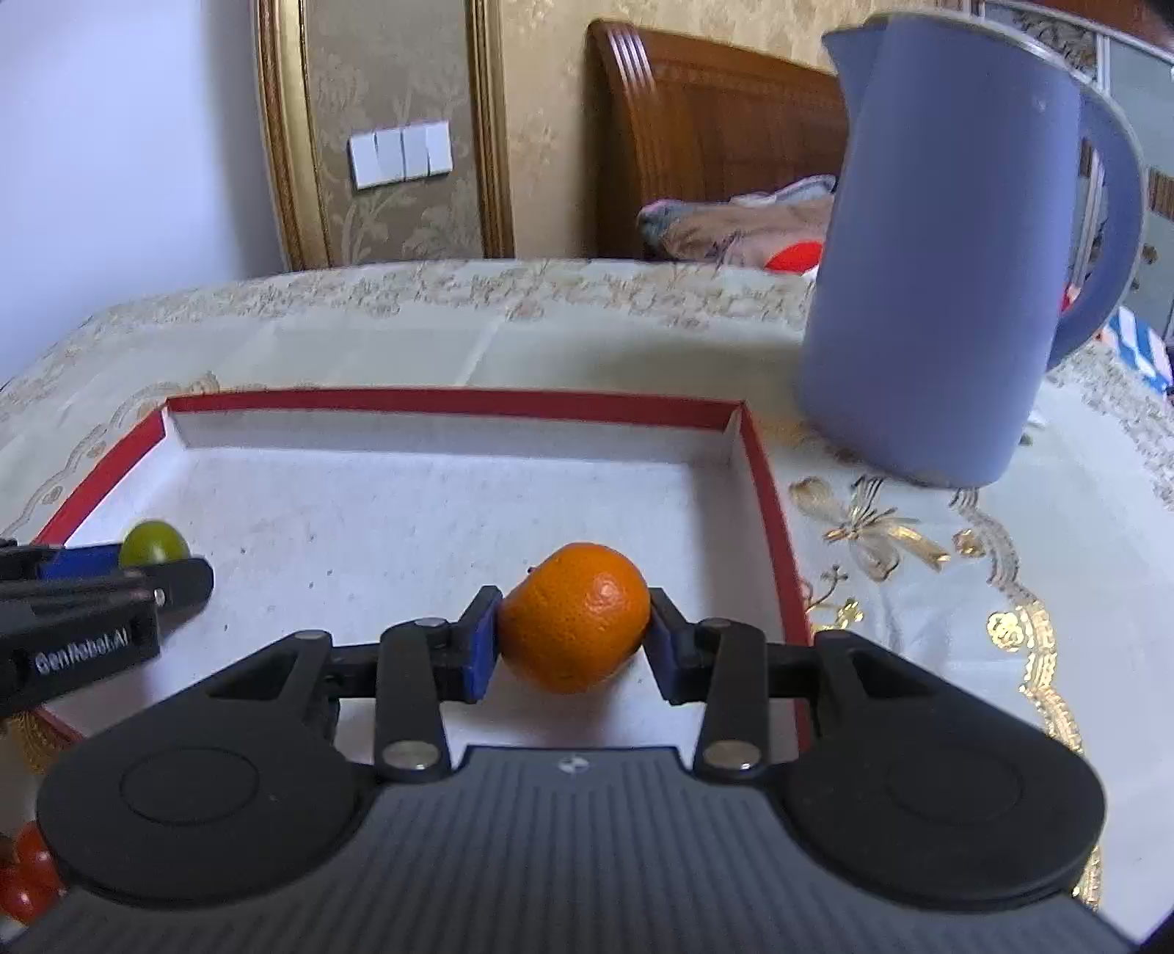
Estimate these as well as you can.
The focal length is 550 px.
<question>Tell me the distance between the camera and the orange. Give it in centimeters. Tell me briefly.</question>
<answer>Approximately 11.4cm.</answer>
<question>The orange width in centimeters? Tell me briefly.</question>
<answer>Somewhere near 3.7cm.</answer>
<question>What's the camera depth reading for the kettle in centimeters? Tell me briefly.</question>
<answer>19.0cm from the camera.</answer>
